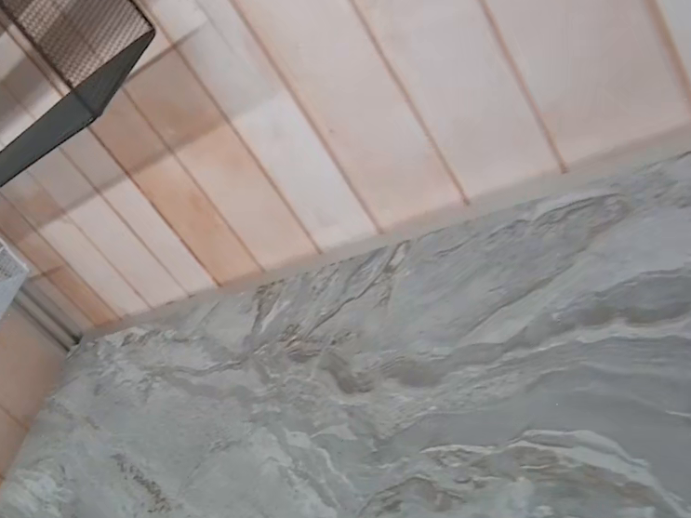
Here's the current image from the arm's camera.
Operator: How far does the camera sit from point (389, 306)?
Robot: 21.3 inches.
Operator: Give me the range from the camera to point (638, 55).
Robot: 19.7 inches.
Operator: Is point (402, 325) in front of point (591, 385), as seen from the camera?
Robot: No.
